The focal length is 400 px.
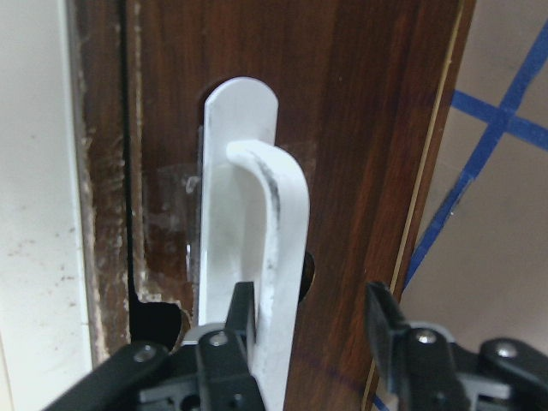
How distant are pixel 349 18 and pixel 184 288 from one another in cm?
12.8

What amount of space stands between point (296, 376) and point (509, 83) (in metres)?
0.206

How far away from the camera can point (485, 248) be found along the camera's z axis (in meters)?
0.239

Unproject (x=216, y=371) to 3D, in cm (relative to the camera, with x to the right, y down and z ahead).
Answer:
(-1.5, 3.8, 9.0)

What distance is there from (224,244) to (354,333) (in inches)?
6.03

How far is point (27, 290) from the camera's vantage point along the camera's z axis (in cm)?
13.2

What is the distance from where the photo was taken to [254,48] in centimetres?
14.0

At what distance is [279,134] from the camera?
0.526ft

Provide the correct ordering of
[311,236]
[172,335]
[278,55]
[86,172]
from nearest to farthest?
[86,172] < [278,55] < [172,335] < [311,236]

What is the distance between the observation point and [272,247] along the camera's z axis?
131mm

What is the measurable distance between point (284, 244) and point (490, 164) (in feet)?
0.519

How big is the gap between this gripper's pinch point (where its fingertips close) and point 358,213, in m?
0.079

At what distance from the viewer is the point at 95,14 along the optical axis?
11.2 cm

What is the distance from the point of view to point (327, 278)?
22.6 centimetres

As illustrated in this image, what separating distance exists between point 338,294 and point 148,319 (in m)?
0.119

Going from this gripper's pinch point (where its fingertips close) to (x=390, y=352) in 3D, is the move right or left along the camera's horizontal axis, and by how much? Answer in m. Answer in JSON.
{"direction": "right", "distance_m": 0.019}

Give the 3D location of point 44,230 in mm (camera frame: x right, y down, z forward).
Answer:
(-76, 9, 129)

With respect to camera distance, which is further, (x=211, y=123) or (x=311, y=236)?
(x=311, y=236)

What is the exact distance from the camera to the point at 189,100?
13.1 cm

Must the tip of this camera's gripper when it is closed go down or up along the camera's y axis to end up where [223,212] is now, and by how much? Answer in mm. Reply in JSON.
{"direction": "up", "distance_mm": 35}

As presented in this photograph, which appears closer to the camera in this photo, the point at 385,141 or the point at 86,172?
the point at 86,172

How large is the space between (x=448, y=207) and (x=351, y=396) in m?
0.157

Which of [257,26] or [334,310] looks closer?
[257,26]

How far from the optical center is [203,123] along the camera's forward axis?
0.136 meters

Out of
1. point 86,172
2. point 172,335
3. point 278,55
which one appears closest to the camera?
point 86,172

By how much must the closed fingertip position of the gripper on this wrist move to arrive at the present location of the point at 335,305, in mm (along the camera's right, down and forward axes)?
(21, 23, 83)

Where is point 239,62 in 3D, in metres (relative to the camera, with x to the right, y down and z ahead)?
(-0.014, -0.048, 0.137)
